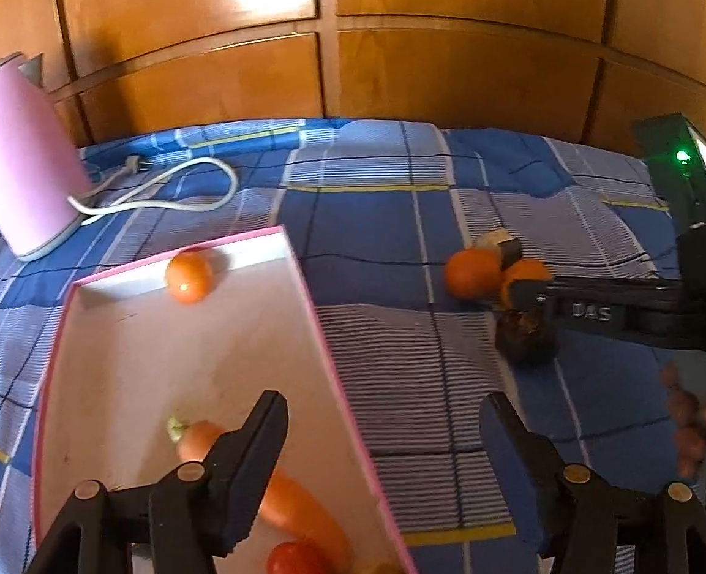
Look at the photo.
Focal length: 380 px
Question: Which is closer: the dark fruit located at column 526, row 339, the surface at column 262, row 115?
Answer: dark fruit located at column 526, row 339

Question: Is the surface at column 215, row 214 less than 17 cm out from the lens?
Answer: no

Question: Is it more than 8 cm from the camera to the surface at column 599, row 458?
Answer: yes

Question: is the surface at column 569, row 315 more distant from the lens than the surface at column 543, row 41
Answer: no

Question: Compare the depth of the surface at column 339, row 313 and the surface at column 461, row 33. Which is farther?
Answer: surface at column 461, row 33

